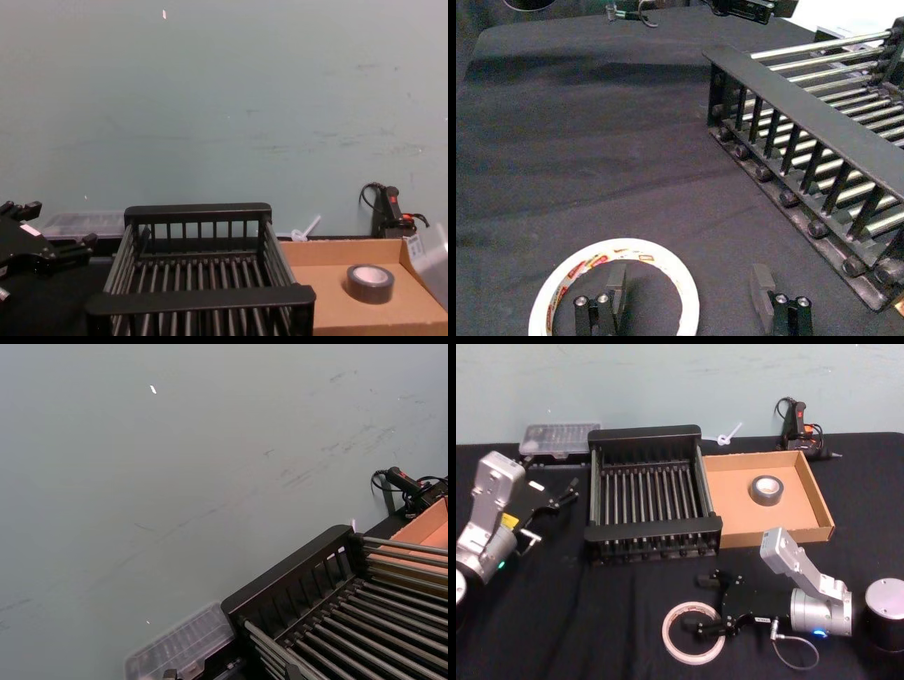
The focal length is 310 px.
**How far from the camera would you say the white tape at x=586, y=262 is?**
around 7.5 inches

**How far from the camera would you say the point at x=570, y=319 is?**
around 7.0 inches

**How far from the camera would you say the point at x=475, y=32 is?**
around 31.4 inches

